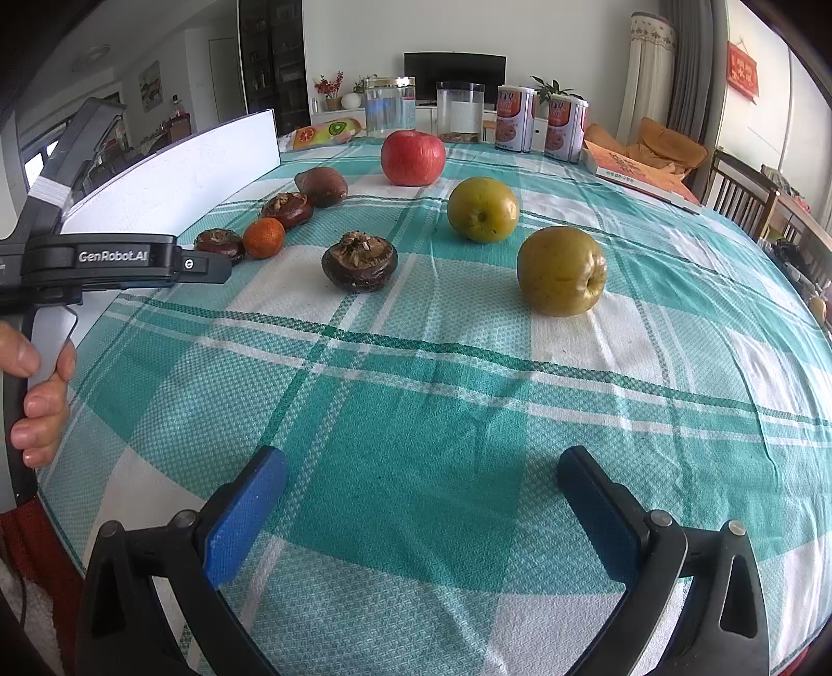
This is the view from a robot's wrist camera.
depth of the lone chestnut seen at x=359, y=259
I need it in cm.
Depth: 15.9 cm.
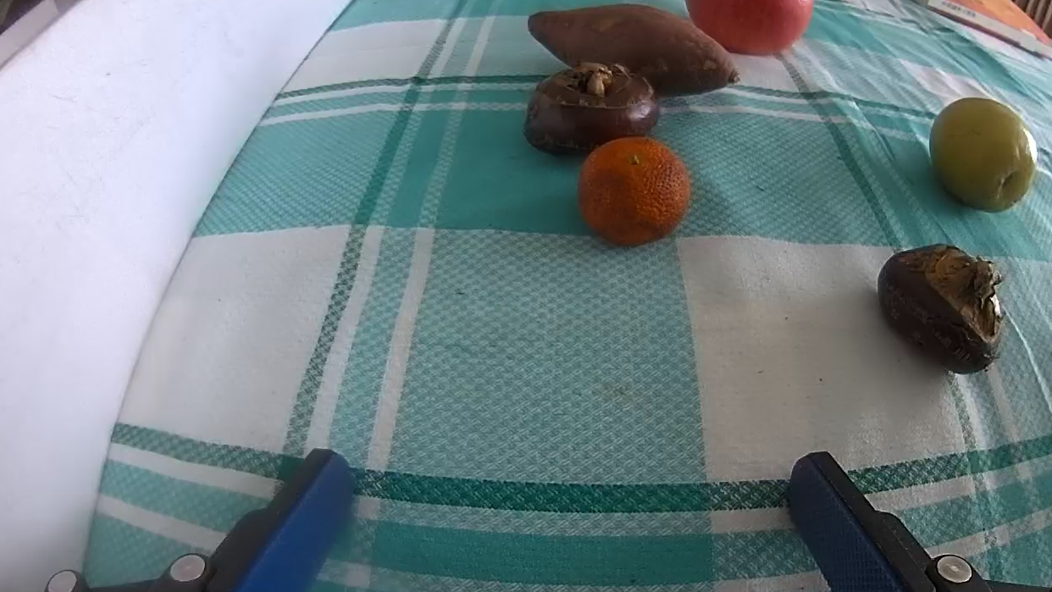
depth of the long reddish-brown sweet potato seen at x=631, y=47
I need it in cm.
Depth: 18.1 cm.
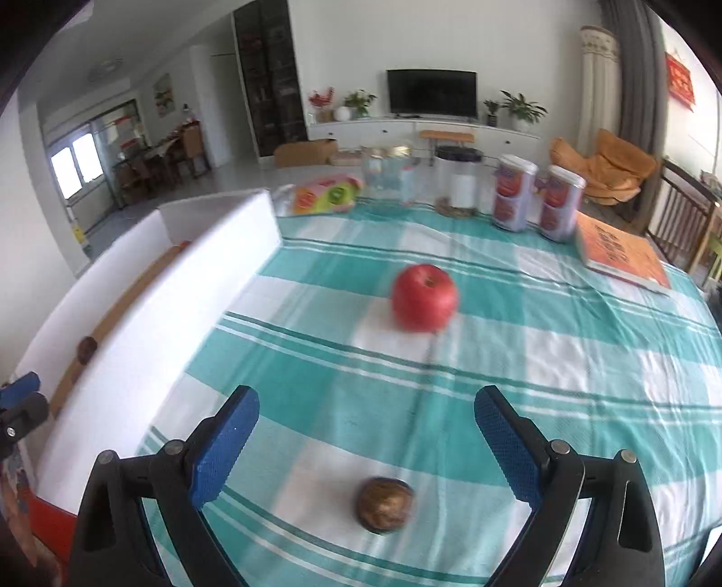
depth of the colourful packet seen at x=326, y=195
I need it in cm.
Depth: 47.2 cm.
